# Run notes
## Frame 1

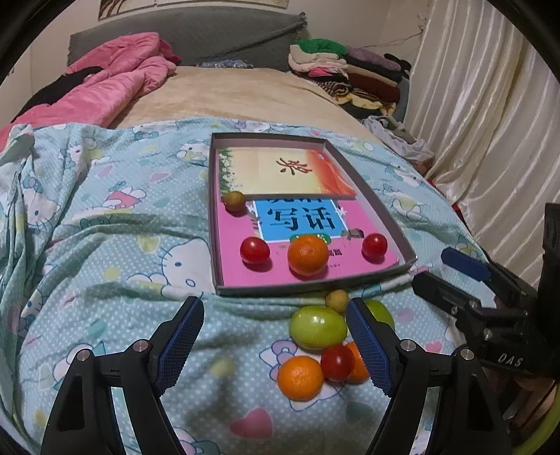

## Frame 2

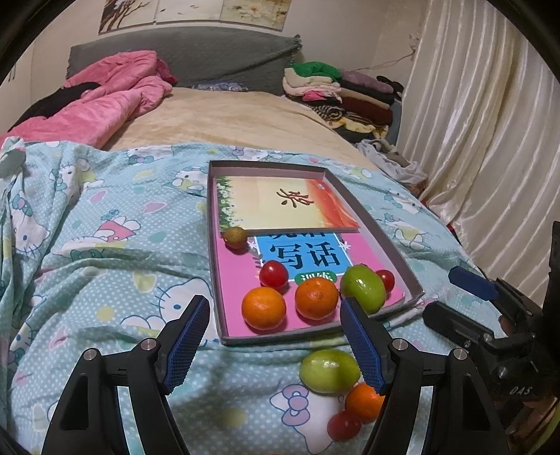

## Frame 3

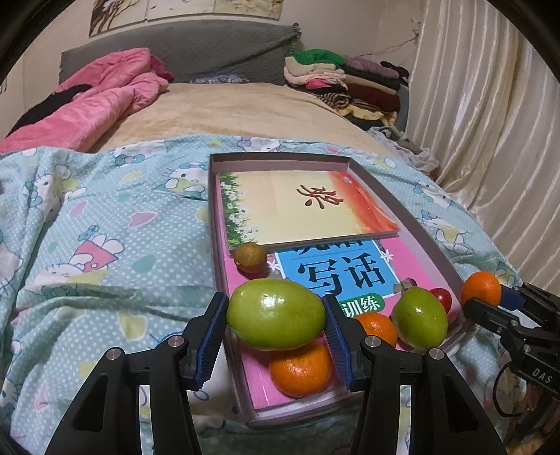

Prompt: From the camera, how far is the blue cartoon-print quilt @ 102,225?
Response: 18 cm

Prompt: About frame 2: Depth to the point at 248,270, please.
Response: 23 cm

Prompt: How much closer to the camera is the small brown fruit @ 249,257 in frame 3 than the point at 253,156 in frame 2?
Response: 28 cm

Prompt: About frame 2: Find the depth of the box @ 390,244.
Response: 27 cm

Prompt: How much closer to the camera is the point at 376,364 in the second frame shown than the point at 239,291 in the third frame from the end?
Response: 11 cm

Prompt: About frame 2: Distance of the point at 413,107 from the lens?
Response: 137 cm

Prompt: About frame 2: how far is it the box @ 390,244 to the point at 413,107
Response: 175 cm

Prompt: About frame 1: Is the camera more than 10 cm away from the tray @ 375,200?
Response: yes

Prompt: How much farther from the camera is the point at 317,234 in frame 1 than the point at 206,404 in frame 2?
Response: 15 cm

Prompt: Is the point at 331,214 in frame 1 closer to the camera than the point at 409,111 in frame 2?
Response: yes

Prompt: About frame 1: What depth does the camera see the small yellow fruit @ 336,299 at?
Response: 19 cm

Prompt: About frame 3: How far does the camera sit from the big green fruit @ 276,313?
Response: 9 cm

